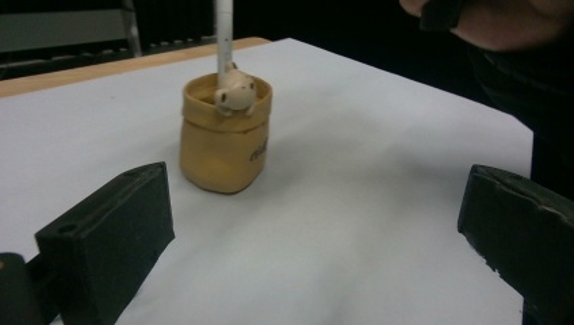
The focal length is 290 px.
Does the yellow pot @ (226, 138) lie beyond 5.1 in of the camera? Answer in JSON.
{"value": true}
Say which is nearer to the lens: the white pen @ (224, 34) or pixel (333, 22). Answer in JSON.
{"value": "white pen @ (224, 34)"}
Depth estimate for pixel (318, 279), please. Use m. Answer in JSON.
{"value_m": 0.199}
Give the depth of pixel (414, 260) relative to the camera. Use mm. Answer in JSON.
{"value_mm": 223}
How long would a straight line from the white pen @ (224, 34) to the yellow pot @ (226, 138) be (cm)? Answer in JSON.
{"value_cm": 8.5}
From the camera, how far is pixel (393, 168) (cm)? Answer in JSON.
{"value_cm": 31.8}
